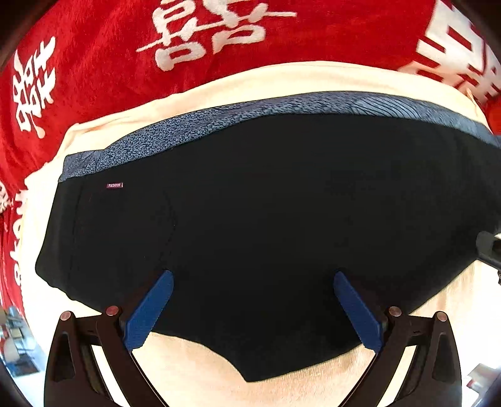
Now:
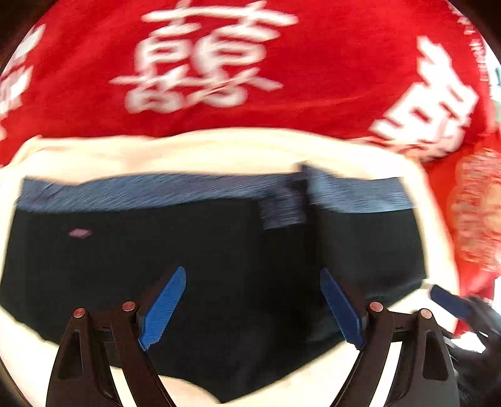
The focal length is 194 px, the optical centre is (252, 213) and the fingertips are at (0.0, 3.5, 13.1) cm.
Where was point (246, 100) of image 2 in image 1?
[270, 33]
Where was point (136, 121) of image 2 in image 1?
[167, 80]
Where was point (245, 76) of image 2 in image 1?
[258, 13]
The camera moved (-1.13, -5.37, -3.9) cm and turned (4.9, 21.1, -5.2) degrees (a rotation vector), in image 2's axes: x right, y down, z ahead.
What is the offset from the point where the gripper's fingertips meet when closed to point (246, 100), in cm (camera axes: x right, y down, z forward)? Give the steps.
In image 1: (270, 33)
Lens distortion: too large to triangulate
Depth ≈ 20.0 cm
Right of the camera ≈ -0.6 cm
Down from the camera ≈ -13.3 cm
From the fingertips = (right, down, depth) − fingertips = (-0.6, -13.3, 20.0) − (0.0, 3.5, 13.1) = (-0.6, -16.8, 6.9) cm
Would closing now pinch that exact spot? no
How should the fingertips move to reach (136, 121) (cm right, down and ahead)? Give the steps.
In image 1: (167, 80)
Lens distortion: too large to triangulate
Depth ≈ 19.3 cm
Right of the camera ≈ -14.8 cm
Down from the camera ≈ -11.6 cm
From the fingertips = (right, down, depth) − fingertips = (-14.8, -11.6, 19.3) − (0.0, 3.5, 13.1) = (-14.8, -15.1, 6.2) cm
Would closing now pinch that exact spot? no
